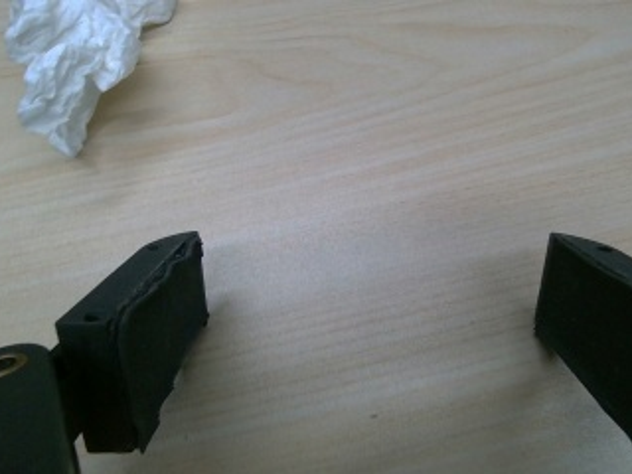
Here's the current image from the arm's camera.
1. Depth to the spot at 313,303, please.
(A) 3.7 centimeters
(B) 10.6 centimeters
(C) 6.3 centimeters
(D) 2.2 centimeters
(B) 10.6 centimeters
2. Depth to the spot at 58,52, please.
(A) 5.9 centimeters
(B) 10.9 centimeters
(B) 10.9 centimeters
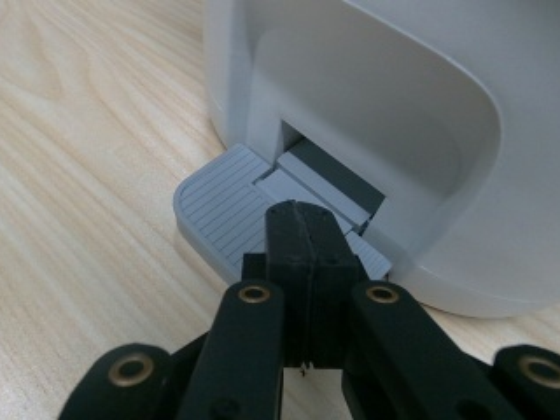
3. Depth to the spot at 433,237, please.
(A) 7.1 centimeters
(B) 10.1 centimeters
(B) 10.1 centimeters
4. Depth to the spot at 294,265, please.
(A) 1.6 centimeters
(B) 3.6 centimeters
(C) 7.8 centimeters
(C) 7.8 centimeters
